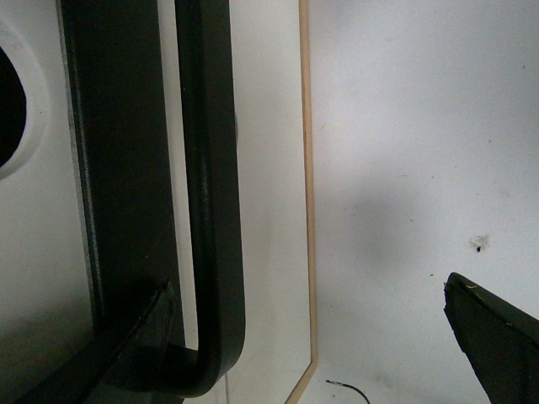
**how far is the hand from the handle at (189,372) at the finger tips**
I'd put it at 4.0 cm.

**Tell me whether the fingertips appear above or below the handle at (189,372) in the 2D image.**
The fingertips appear above the handle at (189,372) in the 2D image.

